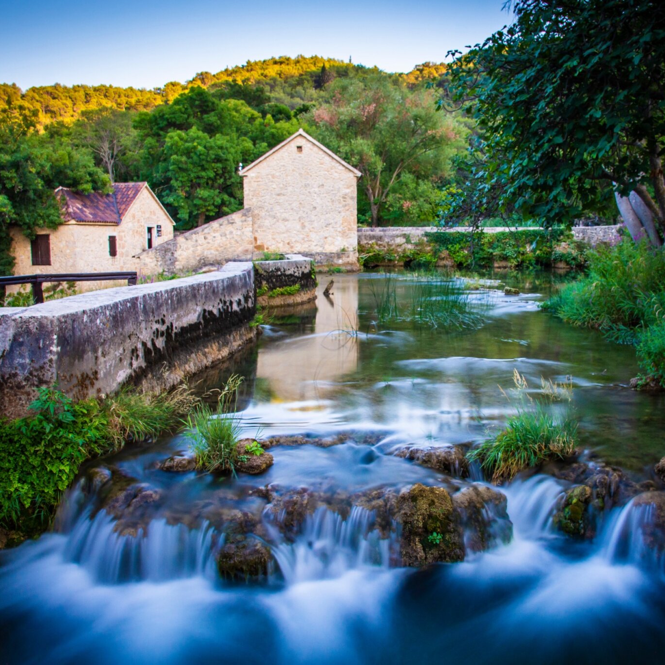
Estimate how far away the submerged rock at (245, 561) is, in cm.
370.3
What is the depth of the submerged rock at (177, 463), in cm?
450.0
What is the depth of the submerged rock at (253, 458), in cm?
453.9
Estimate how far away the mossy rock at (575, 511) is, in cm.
415.2
